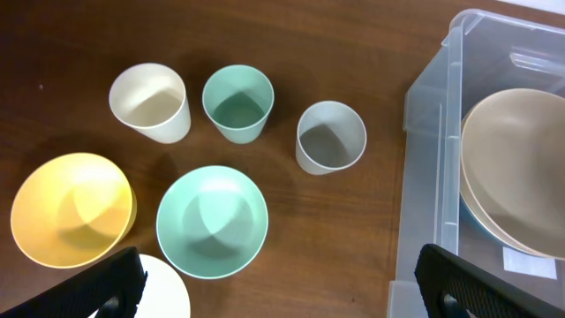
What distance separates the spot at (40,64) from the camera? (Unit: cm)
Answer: approximately 39.3 centimetres
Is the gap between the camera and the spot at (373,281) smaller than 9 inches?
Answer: no
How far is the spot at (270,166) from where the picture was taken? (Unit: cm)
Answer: approximately 38.2 centimetres
